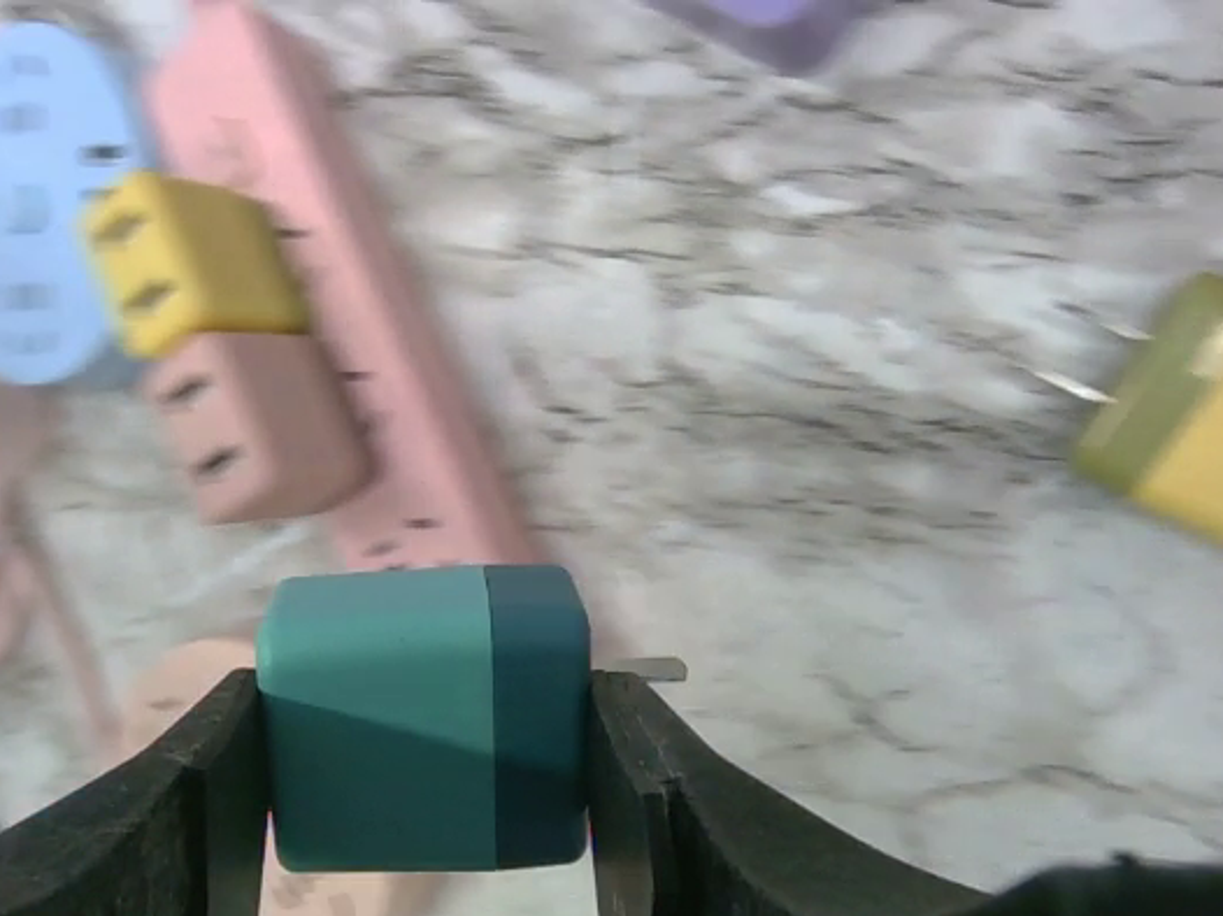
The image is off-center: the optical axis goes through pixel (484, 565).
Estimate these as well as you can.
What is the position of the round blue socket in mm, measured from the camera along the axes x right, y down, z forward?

(-135, -132, 300)

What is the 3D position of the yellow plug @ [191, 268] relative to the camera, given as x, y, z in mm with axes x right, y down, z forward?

(-66, -67, 227)

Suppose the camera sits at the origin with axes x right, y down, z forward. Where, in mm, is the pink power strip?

(-64, -125, 265)

